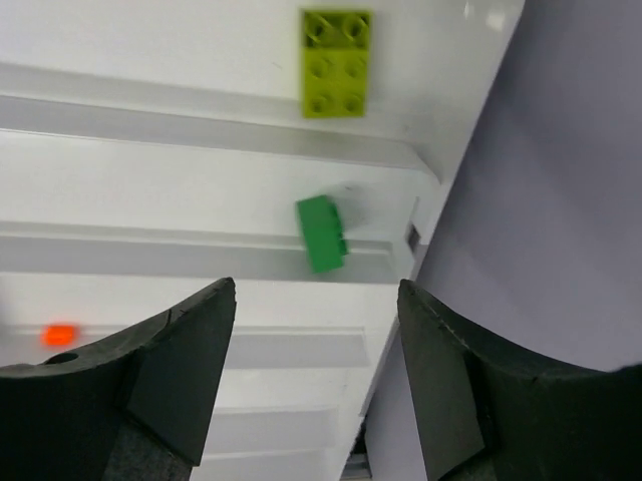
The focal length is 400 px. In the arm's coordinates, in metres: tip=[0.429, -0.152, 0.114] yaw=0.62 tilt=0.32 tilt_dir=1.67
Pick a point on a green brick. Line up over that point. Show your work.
Green brick: pixel (335, 35)
Going straight down, the gripper lands at: (294, 180)
Offset right in the image: about 0.020 m
Offset up in the image: about 0.076 m
Image right, in the arm's axes = (cos(yaw), sin(yaw)) = (cos(0.62), sin(0.62)) = (0.814, 0.581)
Image up, in the arm's axes = (-sin(yaw), cos(yaw)) = (-0.581, 0.814)
Move = offset right * image right + offset up * image up = 0.020 * (0.814, 0.581) + 0.076 * (-0.581, 0.814) = (-0.028, 0.073) m
New position = tip + move = (0.429, -0.152) + (-0.028, 0.073) = (0.401, -0.079) m
Length of the move = sqrt((-0.028)^2 + 0.073^2) = 0.078 m
Lined up before the move (within 0.02 m)? 0.078 >= 0.02, so no
